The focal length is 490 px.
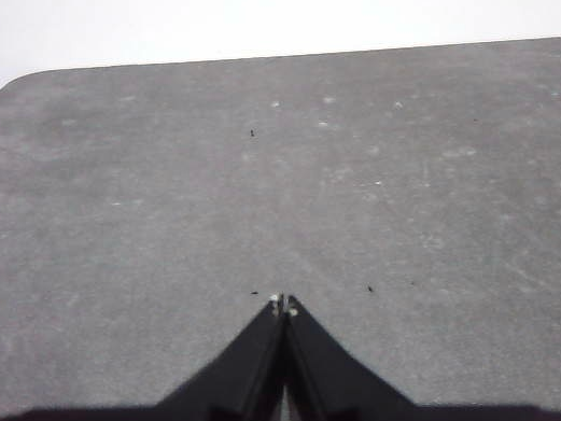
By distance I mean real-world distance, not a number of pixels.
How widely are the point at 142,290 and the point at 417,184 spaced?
0.777ft

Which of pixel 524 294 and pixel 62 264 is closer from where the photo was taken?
pixel 524 294

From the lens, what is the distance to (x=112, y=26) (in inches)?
27.58

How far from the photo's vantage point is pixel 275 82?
2.121 feet

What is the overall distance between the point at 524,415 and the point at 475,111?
528 millimetres

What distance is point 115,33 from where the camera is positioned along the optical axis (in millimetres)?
706

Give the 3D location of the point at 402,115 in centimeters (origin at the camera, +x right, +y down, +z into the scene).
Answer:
(13.3, -10.4, 53.4)

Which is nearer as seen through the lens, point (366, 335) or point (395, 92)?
point (366, 335)

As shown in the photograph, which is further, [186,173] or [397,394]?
[186,173]

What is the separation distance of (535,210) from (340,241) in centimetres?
15.3

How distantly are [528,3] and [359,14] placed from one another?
0.825 ft

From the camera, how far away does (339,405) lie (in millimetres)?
78

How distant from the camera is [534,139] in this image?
18.57 inches

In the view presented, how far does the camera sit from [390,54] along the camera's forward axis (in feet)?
2.37

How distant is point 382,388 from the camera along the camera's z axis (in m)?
0.09

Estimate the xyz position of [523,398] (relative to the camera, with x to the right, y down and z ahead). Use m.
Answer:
(0.118, 0.092, 0.238)

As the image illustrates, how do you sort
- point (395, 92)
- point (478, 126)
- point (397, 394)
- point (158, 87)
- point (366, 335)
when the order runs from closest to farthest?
point (397, 394) → point (366, 335) → point (478, 126) → point (395, 92) → point (158, 87)

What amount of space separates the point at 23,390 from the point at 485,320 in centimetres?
25.5

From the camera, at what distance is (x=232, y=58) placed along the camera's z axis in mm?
740

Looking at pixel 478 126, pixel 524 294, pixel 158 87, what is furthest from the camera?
pixel 158 87

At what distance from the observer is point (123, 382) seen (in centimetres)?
25.7

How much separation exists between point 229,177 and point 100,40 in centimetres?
40.7

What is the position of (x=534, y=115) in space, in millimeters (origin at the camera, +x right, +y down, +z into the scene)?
(268, -100, 518)
